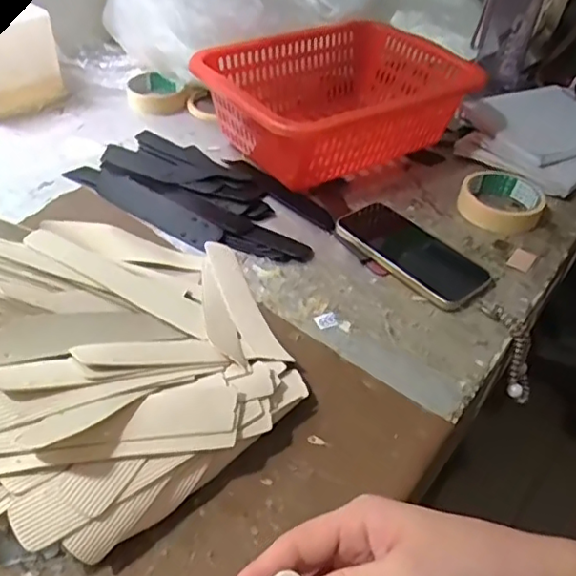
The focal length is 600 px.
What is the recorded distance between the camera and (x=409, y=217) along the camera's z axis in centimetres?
67.7

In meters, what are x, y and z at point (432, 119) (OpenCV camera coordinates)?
(0.181, -0.211, 0.746)

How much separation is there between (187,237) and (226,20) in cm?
30.7

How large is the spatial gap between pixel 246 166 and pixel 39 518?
1.597ft

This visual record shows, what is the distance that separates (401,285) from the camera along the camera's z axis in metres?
0.583

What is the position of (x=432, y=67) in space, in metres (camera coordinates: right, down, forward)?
(0.186, -0.284, 0.765)

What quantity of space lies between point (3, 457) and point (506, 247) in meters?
0.518

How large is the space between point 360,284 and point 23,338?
12.30 inches

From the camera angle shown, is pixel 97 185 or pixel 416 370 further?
pixel 97 185

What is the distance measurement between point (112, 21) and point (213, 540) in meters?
0.726

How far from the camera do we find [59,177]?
69.4 cm

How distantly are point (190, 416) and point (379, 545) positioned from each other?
0.155 meters

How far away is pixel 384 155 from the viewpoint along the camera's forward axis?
75.6cm

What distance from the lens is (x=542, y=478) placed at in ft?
4.133

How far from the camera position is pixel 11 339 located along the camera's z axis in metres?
0.388

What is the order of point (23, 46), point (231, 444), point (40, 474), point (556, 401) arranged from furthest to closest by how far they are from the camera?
point (556, 401) → point (23, 46) → point (231, 444) → point (40, 474)

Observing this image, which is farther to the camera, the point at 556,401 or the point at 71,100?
the point at 556,401

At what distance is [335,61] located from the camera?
0.848 metres

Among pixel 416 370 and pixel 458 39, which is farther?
pixel 458 39

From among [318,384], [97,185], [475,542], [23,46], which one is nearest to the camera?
[475,542]

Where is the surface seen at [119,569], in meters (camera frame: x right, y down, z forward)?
(-0.105, 0.175, 0.370)

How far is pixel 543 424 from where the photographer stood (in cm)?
130.0

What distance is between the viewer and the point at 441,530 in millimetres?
296
